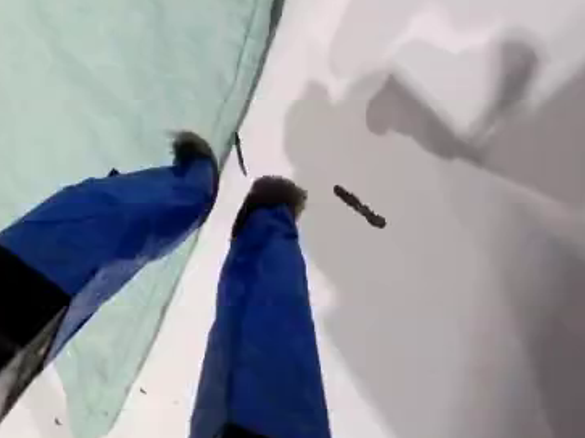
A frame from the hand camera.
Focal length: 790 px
> From where this photo was taken, how far away is the spot at (543, 326)? Roughly is fine.
I'd estimate 16 cm.
> How far does the spot at (366, 240) lie from the point of view of this shot? Roughly is fine.
19 cm.
> Let me know the depth of the spot at (524, 144). Roughly is fine.
Roughly 15 cm from the viewpoint.
> Depth reading at the spot at (365, 371)? Roughly is fine.
I'd say 20 cm.
> What's the depth to the spot at (514, 322)? Roughly is fine.
The camera is 16 cm from the spot at (514, 322).
> What depth does the camera see the spot at (368, 435) at? Roughly is fine.
The camera is 20 cm from the spot at (368, 435).
> Please report the distance between the lens and the spot at (418, 237). Roughly is fine.
Around 18 cm.
> What's the distance between the spot at (543, 326) and the spot at (365, 371)? Roughly is fine.
It's about 6 cm.
